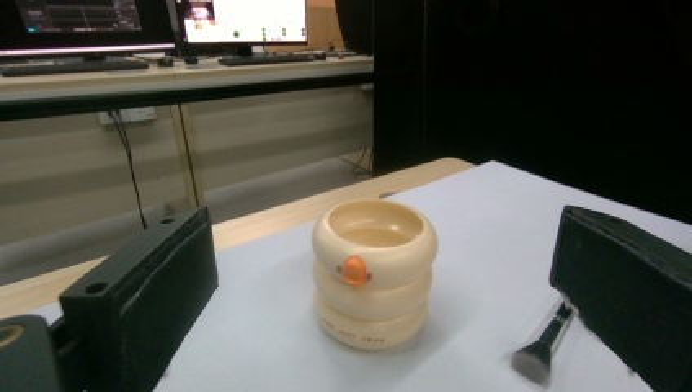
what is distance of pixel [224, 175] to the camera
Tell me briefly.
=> 1557 mm, roughly.
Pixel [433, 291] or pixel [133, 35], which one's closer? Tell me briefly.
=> Closer: pixel [433, 291]
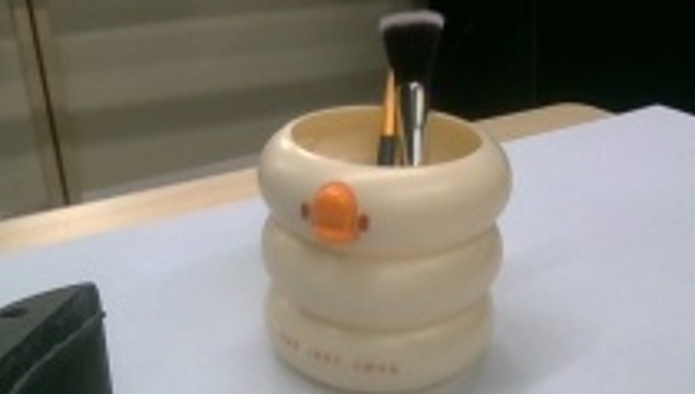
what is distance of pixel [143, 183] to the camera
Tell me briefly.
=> 1636 mm, roughly.
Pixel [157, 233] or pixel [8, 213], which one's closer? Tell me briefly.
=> Closer: pixel [157, 233]
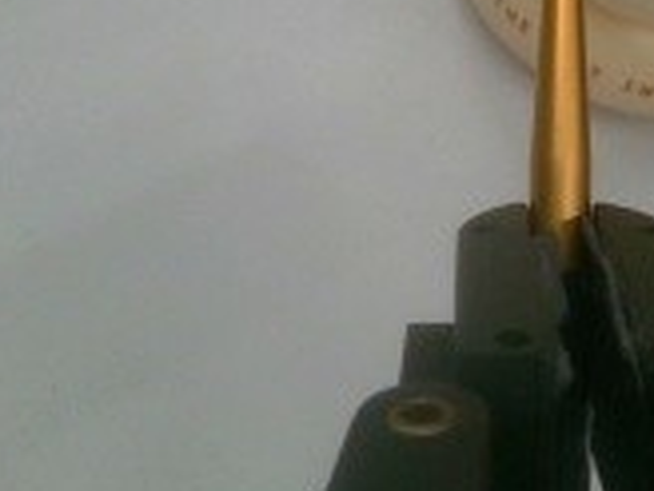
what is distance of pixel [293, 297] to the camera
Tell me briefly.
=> 192 mm, roughly.
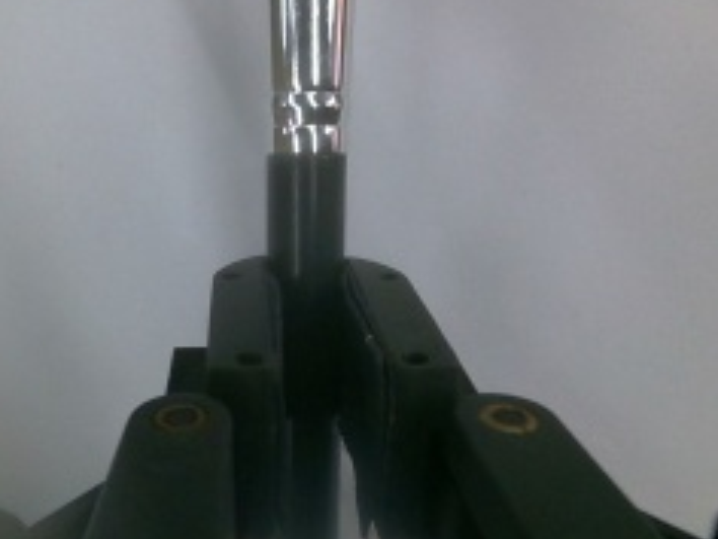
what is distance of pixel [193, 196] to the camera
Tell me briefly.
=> 144 mm, roughly.
